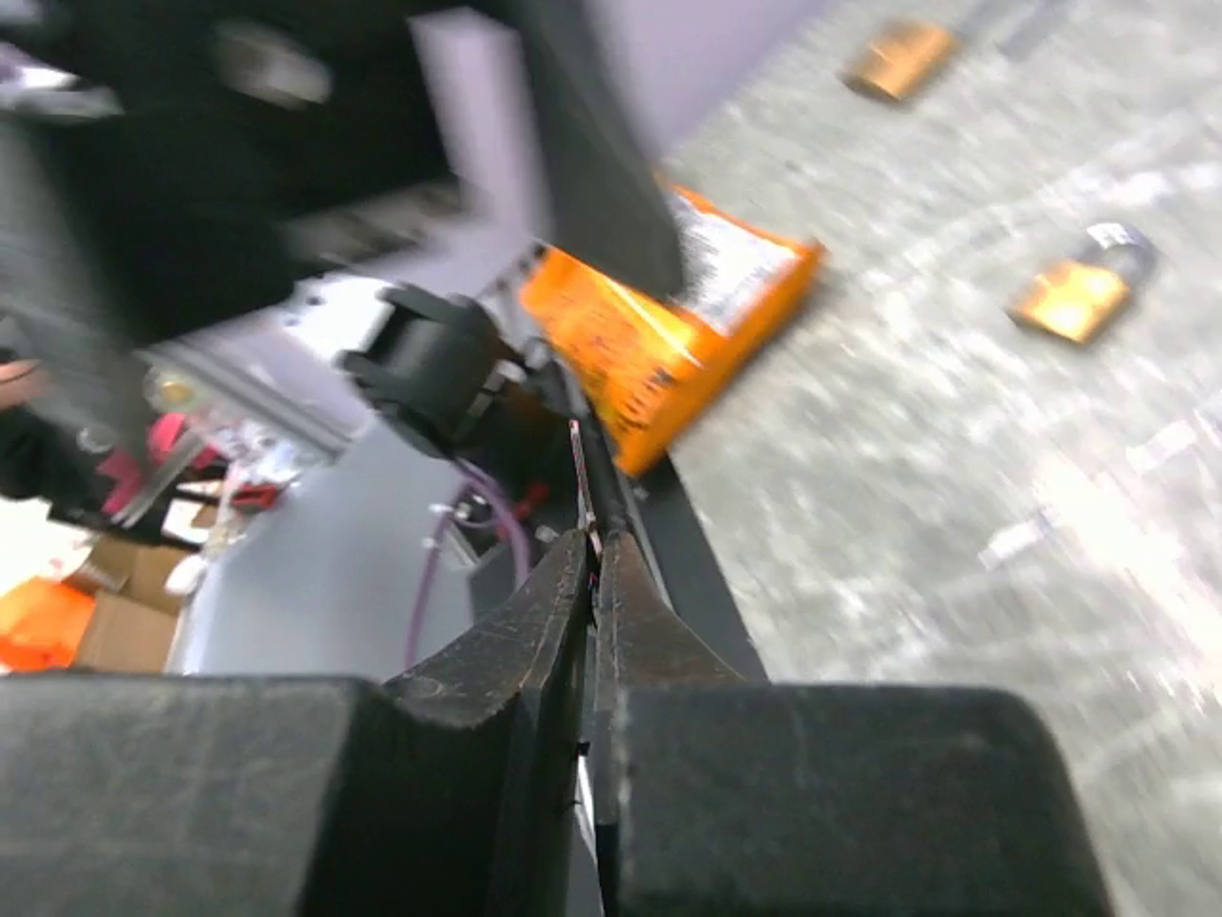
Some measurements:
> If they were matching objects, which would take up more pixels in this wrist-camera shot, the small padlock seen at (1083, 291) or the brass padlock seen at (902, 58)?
the small padlock
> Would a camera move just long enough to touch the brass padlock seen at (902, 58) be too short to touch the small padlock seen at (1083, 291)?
no
